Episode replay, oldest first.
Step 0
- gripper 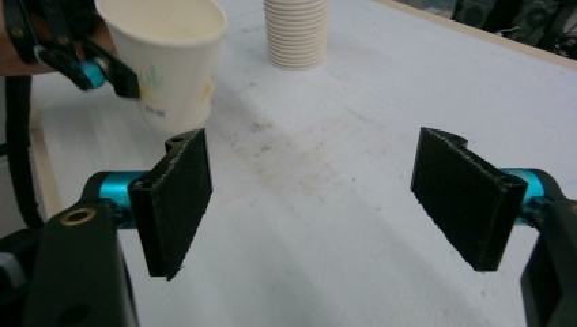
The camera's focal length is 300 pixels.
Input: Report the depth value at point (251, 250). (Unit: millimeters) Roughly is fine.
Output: approx. 202 mm
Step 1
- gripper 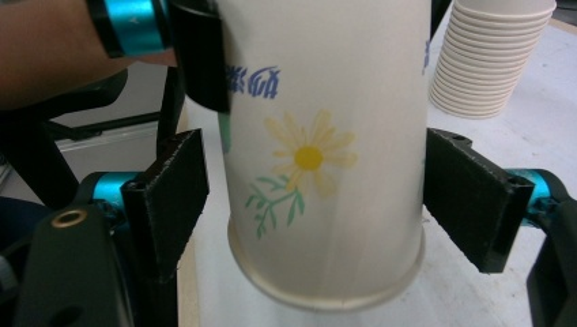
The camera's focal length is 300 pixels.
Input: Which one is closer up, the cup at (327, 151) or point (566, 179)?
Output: the cup at (327, 151)
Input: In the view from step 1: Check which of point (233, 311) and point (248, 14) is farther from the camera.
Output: point (233, 311)
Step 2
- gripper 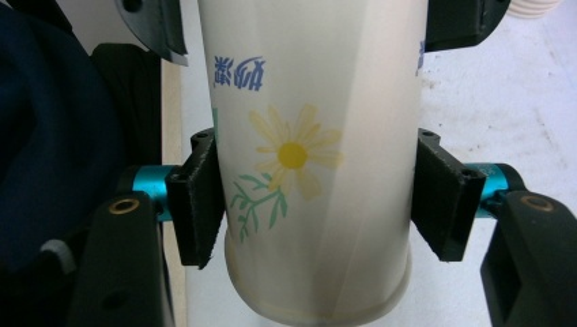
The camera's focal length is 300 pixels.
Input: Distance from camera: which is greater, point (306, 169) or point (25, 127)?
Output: point (25, 127)
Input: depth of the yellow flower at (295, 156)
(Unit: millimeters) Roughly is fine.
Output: approx. 72 mm
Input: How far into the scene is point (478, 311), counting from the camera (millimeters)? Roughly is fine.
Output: approx. 177 mm
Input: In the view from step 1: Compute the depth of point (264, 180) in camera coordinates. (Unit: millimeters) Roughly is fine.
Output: approx. 80 mm
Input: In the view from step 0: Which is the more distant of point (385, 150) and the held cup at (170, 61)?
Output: point (385, 150)
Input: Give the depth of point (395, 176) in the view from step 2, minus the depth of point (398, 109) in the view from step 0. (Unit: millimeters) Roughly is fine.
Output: -217 mm
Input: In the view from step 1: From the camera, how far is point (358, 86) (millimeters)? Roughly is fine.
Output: approx. 69 mm
